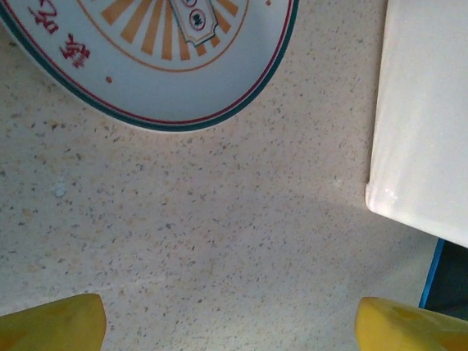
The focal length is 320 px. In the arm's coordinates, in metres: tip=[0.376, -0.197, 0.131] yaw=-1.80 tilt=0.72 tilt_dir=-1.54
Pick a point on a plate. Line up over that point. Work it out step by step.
Plate: pixel (161, 65)
Spot straight below the gripper: (95, 209)
Gap right in the image ≈ 0.043 m
Gap up in the image ≈ 0.078 m
Image right, in the arm's axes = (cos(yaw), sin(yaw)) = (cos(-1.80), sin(-1.80)) = (-0.227, -0.974)
Image up, in the arm's axes = (-sin(yaw), cos(yaw)) = (0.974, -0.227)
Move = gap right × image right + gap up × image up = 0.043 × (-0.227, -0.974) + 0.078 × (0.974, -0.227) = (0.066, -0.060) m
New position = tip + move = (0.376, -0.197) + (0.066, -0.060) = (0.442, -0.257) m
Length of the move = √(0.066² + (-0.060)²) = 0.089 m
Lined up before the move (within 0.02 m)? 0.089 ≥ 0.02, so no
